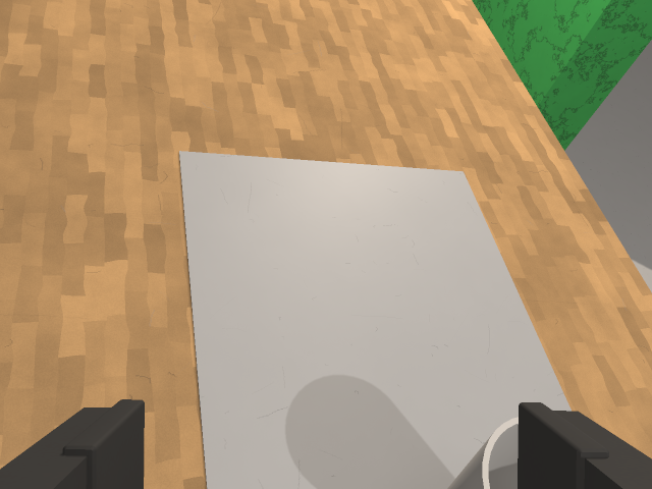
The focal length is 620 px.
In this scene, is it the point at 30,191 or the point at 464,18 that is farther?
the point at 464,18

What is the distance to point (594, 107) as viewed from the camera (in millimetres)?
1728

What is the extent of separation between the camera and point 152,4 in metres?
0.597

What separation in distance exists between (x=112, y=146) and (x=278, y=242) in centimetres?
14.7

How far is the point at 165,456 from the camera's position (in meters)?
0.338

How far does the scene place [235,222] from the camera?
17.90 inches

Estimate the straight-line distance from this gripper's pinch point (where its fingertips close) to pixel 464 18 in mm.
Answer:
735

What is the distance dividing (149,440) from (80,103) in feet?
0.920

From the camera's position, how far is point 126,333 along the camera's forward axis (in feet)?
1.234

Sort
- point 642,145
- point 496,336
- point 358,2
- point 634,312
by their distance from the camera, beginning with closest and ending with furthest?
1. point 496,336
2. point 634,312
3. point 358,2
4. point 642,145

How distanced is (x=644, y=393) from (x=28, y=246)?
0.451 m

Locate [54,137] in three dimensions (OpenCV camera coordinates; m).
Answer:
(-0.201, -0.080, 0.457)

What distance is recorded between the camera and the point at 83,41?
53.4 cm

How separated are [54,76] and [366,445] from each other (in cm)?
37.4

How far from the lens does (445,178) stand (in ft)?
1.832

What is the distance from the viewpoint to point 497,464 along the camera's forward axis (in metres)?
0.332

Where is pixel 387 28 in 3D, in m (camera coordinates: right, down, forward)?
(0.070, -0.246, 0.701)

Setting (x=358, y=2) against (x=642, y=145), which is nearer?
(x=358, y=2)

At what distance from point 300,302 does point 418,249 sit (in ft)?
0.388

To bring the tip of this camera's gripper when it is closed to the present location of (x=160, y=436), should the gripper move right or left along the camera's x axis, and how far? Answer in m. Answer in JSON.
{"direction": "left", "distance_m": 0.093}

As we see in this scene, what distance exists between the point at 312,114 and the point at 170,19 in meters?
0.169

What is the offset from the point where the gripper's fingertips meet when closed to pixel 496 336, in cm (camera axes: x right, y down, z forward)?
(12.5, 2.3, 32.3)

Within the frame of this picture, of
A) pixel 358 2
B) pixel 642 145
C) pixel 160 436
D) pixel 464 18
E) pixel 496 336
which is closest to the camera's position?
pixel 160 436

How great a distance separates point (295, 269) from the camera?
44.4cm

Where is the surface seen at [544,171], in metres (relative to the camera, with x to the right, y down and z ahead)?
(0.217, -0.072, 0.613)

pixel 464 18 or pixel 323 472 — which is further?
pixel 464 18

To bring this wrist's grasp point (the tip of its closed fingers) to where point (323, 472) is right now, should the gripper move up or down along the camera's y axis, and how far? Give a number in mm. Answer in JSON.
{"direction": "down", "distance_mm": 85}
